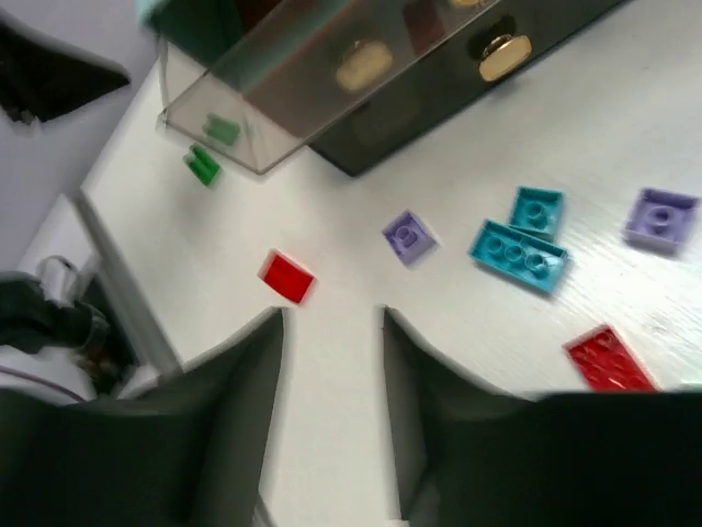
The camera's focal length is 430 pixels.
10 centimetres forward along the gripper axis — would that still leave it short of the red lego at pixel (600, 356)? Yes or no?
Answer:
no
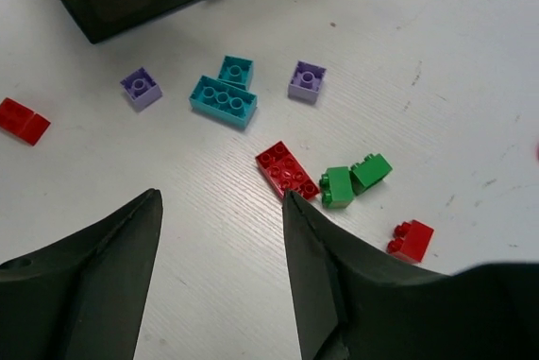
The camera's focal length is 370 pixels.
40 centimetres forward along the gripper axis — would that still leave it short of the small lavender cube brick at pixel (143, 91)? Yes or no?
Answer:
no
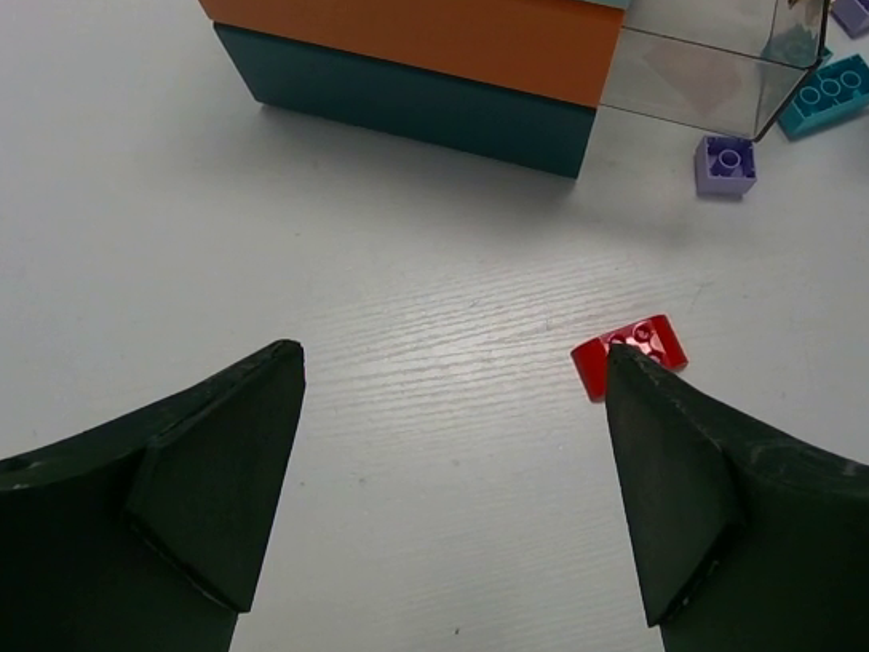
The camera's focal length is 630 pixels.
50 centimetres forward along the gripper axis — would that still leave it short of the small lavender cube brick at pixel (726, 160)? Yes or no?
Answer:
no
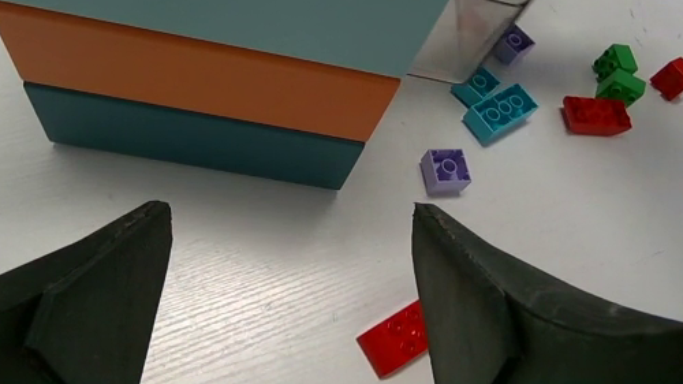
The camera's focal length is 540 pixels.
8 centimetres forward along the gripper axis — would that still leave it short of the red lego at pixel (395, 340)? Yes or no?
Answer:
no
